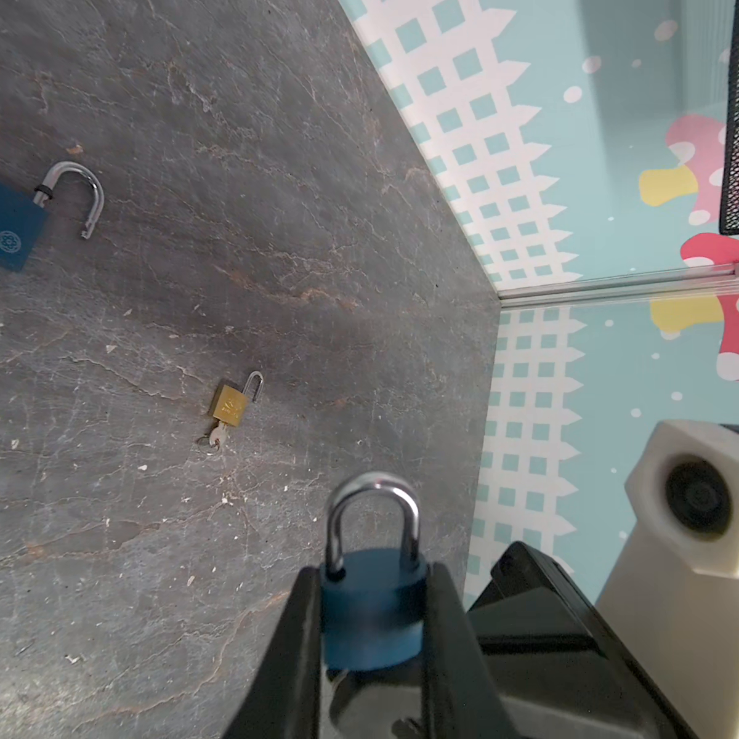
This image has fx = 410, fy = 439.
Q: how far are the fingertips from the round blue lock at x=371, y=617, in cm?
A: 1.2
